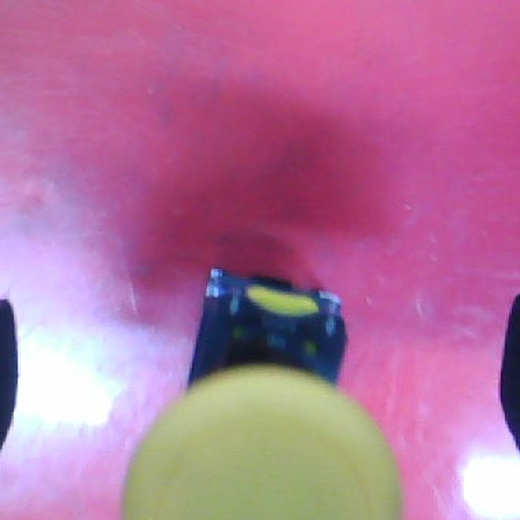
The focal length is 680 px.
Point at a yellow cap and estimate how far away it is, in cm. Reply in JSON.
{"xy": [265, 447], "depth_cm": 9.2}
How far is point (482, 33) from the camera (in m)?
0.166
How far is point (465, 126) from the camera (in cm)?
16.7
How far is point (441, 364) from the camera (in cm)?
17.0
